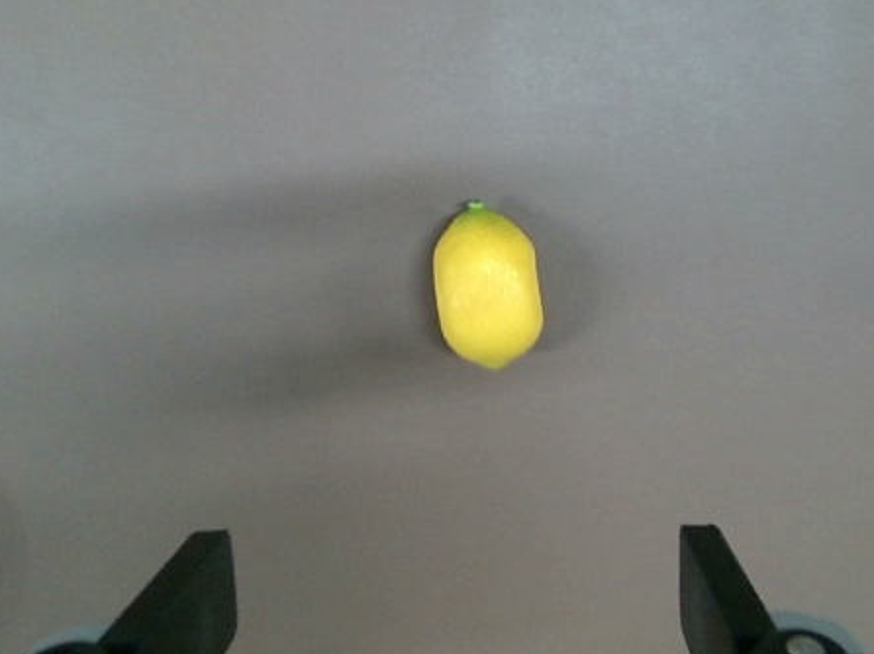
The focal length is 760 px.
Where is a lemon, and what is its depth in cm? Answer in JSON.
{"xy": [488, 296], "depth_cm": 40.3}
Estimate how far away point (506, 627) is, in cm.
50.0
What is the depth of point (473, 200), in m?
0.45
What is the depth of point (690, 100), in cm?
43.5
